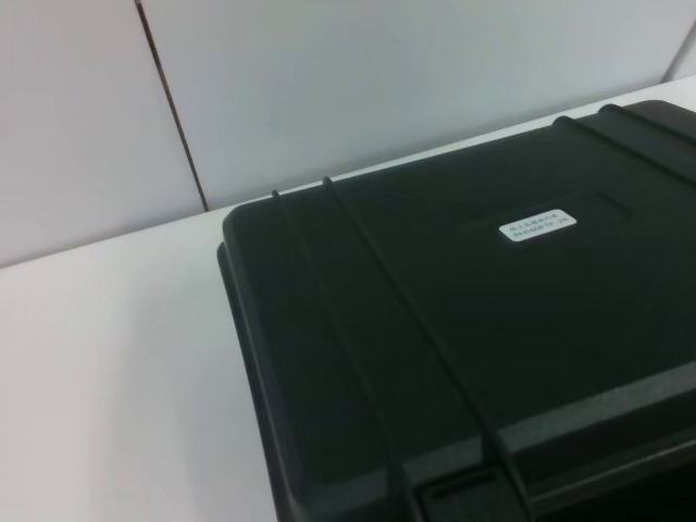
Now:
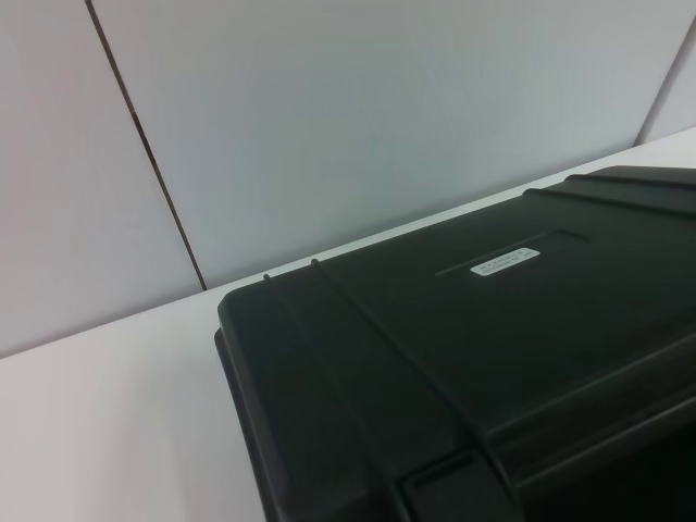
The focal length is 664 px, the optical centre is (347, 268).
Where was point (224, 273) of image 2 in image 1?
[227, 194]
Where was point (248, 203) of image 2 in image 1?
[257, 116]
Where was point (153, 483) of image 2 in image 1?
[151, 400]
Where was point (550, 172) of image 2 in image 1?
[578, 104]
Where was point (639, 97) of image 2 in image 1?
[674, 27]
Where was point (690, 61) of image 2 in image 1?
out of view
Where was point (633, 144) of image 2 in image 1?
[661, 80]
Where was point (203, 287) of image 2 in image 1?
[206, 208]
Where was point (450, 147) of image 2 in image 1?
[474, 68]
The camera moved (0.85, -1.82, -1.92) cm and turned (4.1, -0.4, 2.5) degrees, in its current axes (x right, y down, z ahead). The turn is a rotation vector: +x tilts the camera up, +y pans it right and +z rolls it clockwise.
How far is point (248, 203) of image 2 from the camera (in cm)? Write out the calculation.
Same point in image 1: (257, 116)
Lens distortion: small
Corrected for the turn = (257, 116) rotated by (-4.1, 0.4, -2.5) degrees = (257, 169)
Shift in y = 169 − 203 = -34 px
Pixels from centre = 169 − 268 = -99 px
Depth = (focal length × move down − pixels from centre × move ahead) ÷ shift = (664 × (-1.82) − (-99) × (-1.92)) ÷ (-34) = (-1208.48 − 190.08) ÷ (-34) = -1398.56 ÷ (-34) = 41.1 cm
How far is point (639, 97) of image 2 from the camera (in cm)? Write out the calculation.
Same point in image 1: (674, 27)
Lens distortion: small
Corrected for the turn = (674, 27) rotated by (-4.1, 0.4, -2.5) degrees = (662, 65)
Shift in y = 65 − 97 = -32 px
Pixels from centre = 65 − 268 = -203 px
Depth = (focal length × move down − pixels from centre × move ahead) ÷ shift = (664 × (-1.82) − (-203) × (-1.92)) ÷ (-32) = (-1208.48 − 389.76) ÷ (-32) = -1598.24 ÷ (-32) = 49.9 cm
